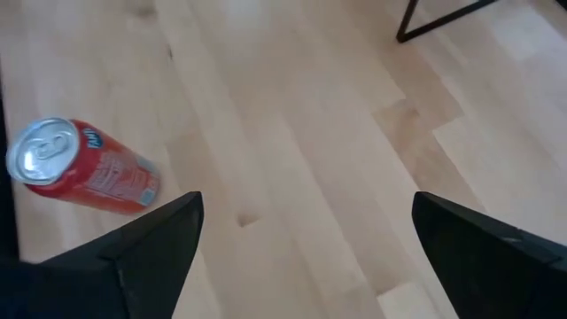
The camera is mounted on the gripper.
What distance along the pointing axis separates the jaws from the can?
Answer:
Approximately 10.3 cm.
Is the can to the gripper's left or to its right?
Answer:
I'm going with left.
The gripper tips — how far from the silver lid?
Answer:
The gap is 21.9 cm.
